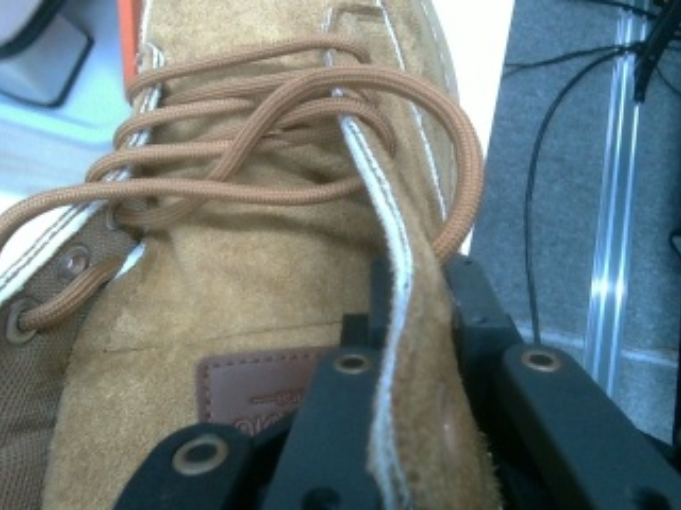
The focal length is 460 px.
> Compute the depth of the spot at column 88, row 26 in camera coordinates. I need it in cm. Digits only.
29.1
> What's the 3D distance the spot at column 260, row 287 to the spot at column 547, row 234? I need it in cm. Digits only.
103.9
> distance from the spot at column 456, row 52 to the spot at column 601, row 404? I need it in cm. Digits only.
32.5
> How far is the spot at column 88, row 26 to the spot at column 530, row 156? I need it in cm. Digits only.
98.1
